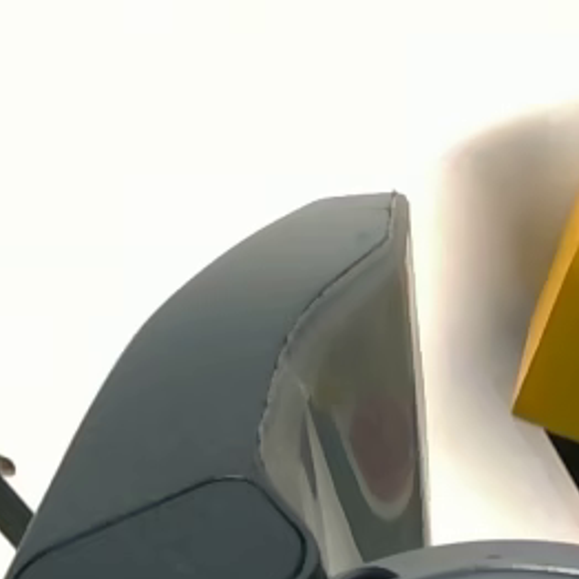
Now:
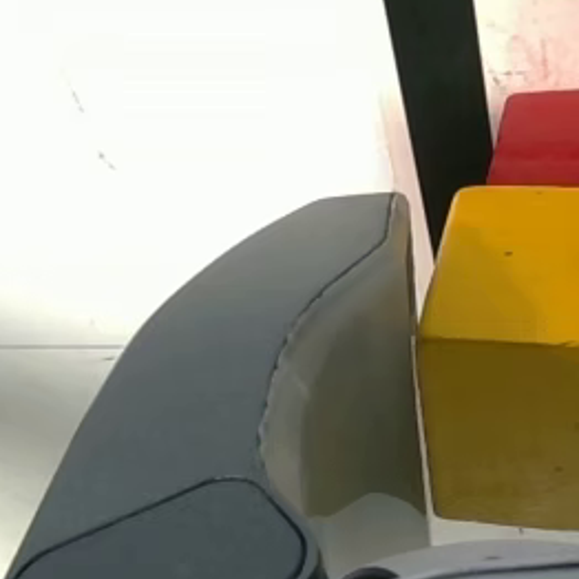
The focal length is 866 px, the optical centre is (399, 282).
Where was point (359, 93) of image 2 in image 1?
[554, 515]
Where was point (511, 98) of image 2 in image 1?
out of view
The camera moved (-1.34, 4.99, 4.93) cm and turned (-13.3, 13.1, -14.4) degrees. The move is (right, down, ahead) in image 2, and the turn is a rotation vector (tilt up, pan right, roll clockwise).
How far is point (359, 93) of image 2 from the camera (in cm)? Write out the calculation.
In image 1: (554, 515)
Lens distortion: small
Corrected for the turn = (554, 515) rotated by (13.3, -13.1, 14.4) degrees = (318, 314)
Disparity in y = 314 − 93 = 221 px
Pixels from centre = 314 − 282 = 32 px
Depth = (focal length × move down − pixels from centre × move ahead) / disparity = (866 × 4.99 − 32 × 4.93) / 221 = (4321.34 − 157.76) / 221 = 4163.58 / 221 = 18.8 cm
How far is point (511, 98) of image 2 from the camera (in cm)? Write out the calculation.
In image 1: out of view, so can't triangulate
Estimated depth ≈ 17.8 cm
